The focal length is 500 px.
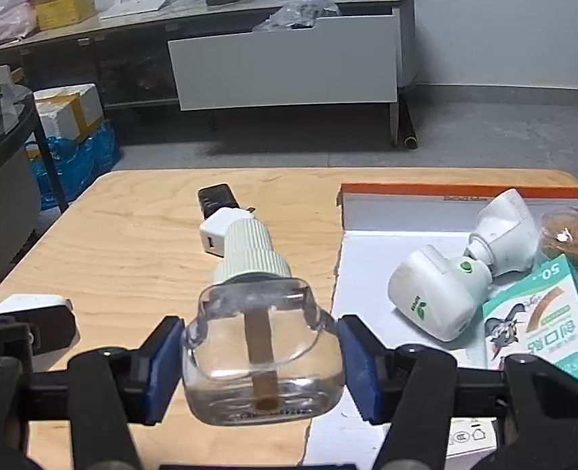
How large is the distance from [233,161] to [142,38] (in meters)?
0.476

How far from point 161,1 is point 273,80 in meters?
0.573

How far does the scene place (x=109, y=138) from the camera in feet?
4.882

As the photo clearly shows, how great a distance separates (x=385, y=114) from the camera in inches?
64.16

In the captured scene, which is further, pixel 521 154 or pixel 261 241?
pixel 521 154

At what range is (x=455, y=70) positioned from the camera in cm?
165.5

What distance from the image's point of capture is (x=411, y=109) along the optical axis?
1670 mm

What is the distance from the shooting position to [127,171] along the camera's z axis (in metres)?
0.614

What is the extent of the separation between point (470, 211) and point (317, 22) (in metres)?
0.920

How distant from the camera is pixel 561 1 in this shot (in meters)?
1.430

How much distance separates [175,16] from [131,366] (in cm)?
141.1

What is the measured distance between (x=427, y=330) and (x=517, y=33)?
5.204 ft

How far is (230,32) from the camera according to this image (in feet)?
4.165

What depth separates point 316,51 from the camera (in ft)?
4.019

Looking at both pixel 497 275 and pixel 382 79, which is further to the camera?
pixel 382 79

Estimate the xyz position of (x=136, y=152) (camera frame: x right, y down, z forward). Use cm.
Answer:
(-49.2, -26.3, 156.9)

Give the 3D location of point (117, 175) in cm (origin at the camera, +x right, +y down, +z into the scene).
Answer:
(-21.8, -7.5, 61.3)

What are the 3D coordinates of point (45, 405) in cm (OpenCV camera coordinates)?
(-4.4, 3.2, 8.1)

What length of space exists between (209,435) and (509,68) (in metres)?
1.737

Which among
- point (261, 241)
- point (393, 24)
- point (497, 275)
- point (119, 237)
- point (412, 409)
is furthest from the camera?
point (393, 24)

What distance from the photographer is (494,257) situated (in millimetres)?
361

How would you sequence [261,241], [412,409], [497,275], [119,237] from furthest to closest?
[119,237]
[497,275]
[261,241]
[412,409]

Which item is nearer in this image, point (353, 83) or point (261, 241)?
point (261, 241)
